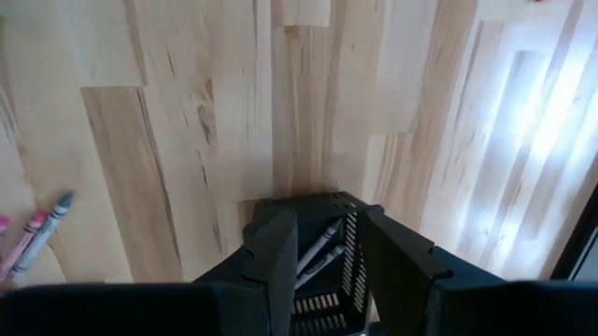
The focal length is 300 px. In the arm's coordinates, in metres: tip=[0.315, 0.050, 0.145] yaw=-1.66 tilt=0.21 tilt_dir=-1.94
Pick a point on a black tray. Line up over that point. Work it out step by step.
Black tray: at (329, 266)
Where the gripper would land: (279, 116)
Offset right in the picture ~ 0.048 m
Offset up in the picture ~ -0.165 m
Picture right, in the arm's axes = (cos(yaw), sin(yaw)) = (cos(-1.66), sin(-1.66)) = (-0.089, -0.996)
Picture up, in the arm's axes = (-sin(yaw), cos(yaw)) = (0.996, -0.089)
Move = offset right * picture right + offset up * picture up = 0.048 * (-0.089, -0.996) + (-0.165) * (0.996, -0.089) = (-0.169, -0.033) m
Goal = tip + move = (0.315, 0.050) + (-0.169, -0.033) = (0.146, 0.017) m
Length of the move = sqrt((-0.169)**2 + (-0.033)**2) = 0.172 m
Lined up before moving (within 0.02 m)? 0.172 >= 0.02, so no
